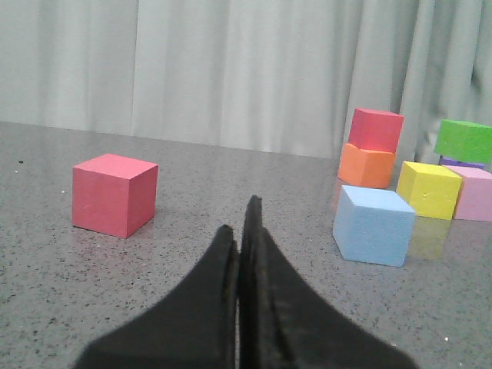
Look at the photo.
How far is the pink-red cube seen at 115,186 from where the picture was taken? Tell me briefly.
352 millimeters or so.
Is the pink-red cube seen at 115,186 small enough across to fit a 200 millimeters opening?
Yes.
